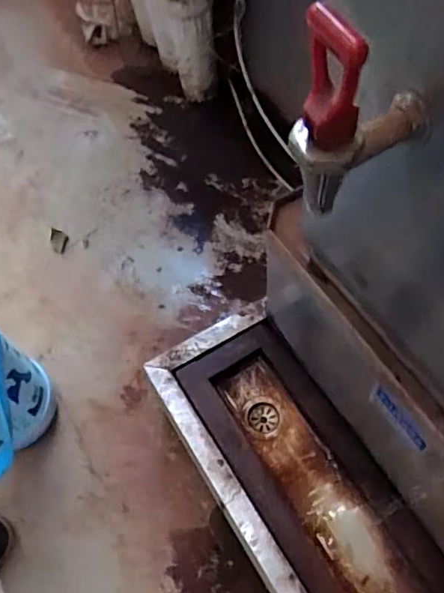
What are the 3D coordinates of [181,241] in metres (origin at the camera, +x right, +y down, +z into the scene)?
(-0.083, -0.111, 1.106)

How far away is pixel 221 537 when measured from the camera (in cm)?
80.2

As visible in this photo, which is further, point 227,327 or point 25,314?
point 25,314

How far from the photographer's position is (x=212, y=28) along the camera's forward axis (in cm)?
113.9

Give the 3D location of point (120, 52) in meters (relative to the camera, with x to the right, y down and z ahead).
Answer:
(-0.251, -0.598, 1.357)

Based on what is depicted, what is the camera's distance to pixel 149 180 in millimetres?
1168

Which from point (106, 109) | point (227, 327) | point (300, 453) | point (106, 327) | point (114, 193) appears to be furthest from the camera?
point (106, 109)

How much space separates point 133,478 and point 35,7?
3.903 ft

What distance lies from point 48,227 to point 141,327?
30.1 cm

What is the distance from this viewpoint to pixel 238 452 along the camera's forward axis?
68.8 cm

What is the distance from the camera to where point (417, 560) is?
2.015ft

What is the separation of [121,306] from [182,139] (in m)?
0.471

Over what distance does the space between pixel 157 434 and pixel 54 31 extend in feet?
3.458

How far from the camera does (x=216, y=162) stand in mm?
1194

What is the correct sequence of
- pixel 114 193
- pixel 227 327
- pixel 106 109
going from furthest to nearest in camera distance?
1. pixel 106 109
2. pixel 114 193
3. pixel 227 327

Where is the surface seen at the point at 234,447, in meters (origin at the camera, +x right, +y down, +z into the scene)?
(0.017, 0.202, 0.690)

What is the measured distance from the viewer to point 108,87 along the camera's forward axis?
1.327 meters

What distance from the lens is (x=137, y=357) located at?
0.976 meters

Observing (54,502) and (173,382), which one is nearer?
(173,382)

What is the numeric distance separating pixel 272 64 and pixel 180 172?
303 millimetres

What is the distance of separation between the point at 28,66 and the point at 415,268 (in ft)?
3.430

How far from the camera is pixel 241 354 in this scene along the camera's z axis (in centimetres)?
76.7

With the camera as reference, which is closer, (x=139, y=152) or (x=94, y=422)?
(x=94, y=422)
